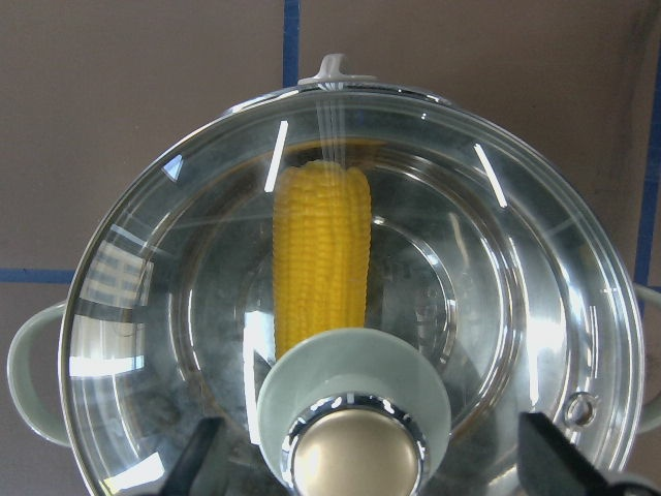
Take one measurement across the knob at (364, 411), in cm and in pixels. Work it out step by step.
Real size ≈ 7.0 cm
Opposite edges: (257, 411), (450, 411)
Apparent size = 450 - 257 = 193 px
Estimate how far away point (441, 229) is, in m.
0.284
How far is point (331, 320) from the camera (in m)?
0.239
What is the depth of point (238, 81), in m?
0.319
